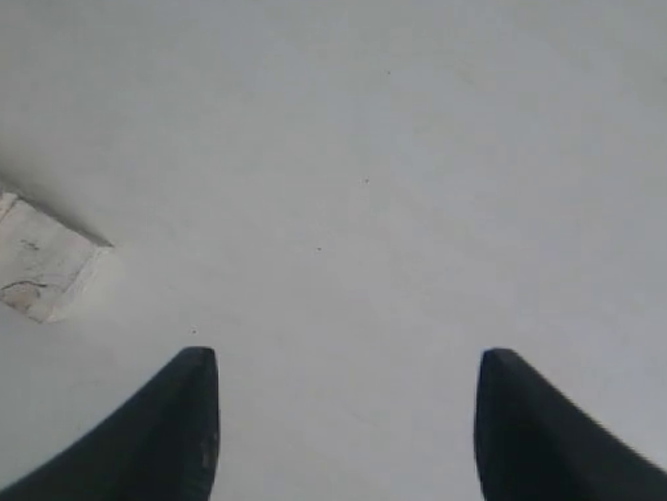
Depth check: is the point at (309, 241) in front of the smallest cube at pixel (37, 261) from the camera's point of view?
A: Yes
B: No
B
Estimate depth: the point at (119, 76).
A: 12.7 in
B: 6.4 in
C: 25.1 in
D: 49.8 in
A
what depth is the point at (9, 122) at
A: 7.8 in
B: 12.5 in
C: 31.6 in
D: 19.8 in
B
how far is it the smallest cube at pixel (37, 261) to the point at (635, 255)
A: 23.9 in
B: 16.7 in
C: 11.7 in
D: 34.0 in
C
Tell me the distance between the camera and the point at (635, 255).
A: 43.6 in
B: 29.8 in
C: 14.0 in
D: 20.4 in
C
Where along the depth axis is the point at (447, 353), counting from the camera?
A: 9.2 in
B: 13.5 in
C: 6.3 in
B
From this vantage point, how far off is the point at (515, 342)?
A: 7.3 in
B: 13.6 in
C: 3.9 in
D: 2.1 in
B
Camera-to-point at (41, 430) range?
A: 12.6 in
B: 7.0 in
A
